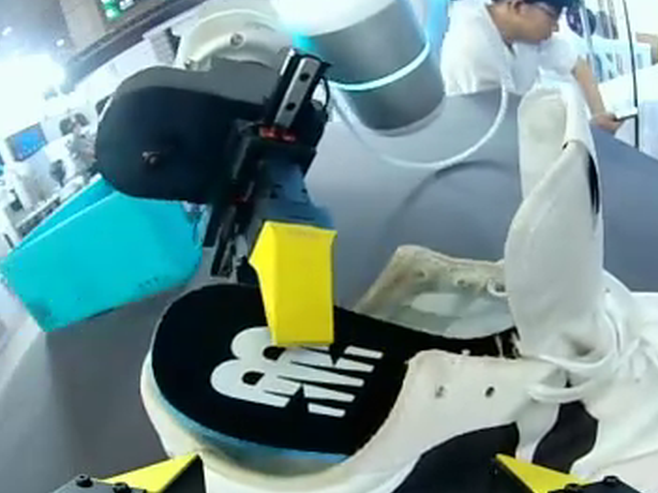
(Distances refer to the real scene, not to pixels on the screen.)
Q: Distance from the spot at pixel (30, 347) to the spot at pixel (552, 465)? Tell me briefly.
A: Around 26.5 in, point to point.
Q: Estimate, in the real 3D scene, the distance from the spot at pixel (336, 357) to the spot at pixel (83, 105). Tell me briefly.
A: approx 293.0 in
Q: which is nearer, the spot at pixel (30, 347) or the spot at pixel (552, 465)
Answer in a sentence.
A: Pretty sure it's the spot at pixel (552, 465).
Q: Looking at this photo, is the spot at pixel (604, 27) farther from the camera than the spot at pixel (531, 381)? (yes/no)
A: yes
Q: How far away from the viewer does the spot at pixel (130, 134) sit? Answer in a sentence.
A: Its depth is about 6.6 in.
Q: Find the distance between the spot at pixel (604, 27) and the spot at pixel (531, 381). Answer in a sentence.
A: It comes to 148.8 in.
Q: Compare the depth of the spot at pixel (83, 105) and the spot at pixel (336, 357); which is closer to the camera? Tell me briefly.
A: the spot at pixel (336, 357)
